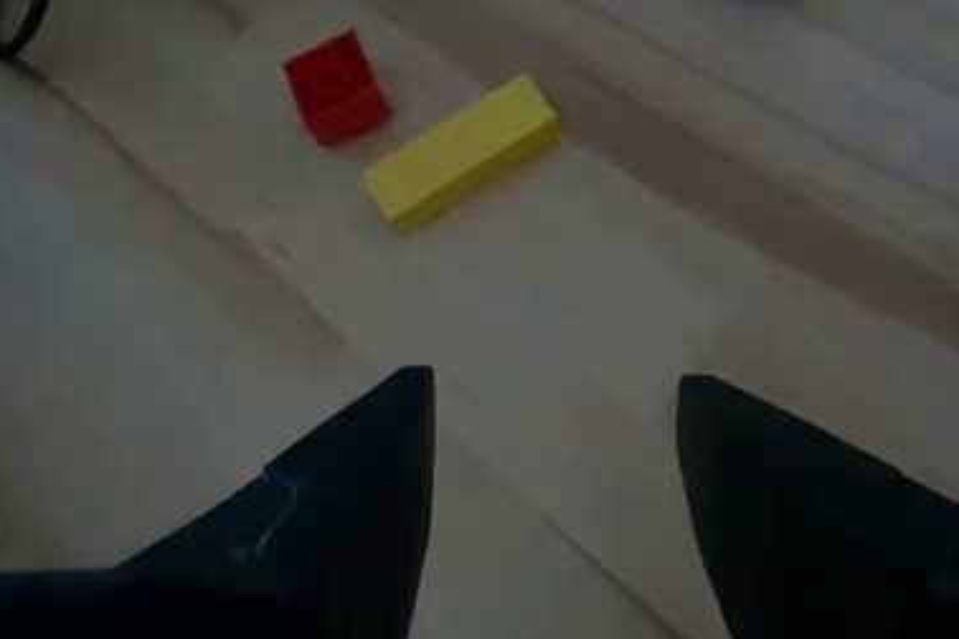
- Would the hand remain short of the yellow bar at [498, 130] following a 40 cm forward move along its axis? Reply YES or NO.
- NO
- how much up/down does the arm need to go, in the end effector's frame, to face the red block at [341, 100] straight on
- Up: 0.2 cm
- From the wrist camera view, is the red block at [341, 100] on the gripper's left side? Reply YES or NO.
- YES
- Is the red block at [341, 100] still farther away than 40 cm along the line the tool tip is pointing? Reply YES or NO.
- NO
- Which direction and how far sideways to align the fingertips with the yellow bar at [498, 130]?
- Left: 0.7 cm
